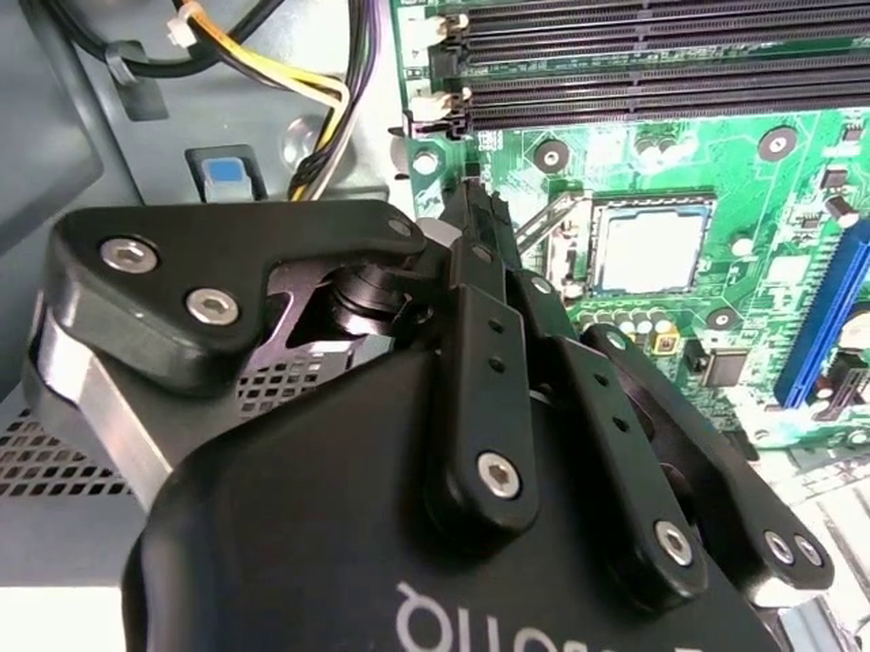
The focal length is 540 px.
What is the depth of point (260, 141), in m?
0.20
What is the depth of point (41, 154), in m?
0.17
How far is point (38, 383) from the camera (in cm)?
7.9
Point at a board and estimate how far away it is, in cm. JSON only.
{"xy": [768, 237], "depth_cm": 20.2}
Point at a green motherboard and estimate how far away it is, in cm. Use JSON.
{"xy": [674, 156], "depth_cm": 18.3}
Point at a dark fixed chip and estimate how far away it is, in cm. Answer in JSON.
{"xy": [726, 363], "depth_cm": 24.1}
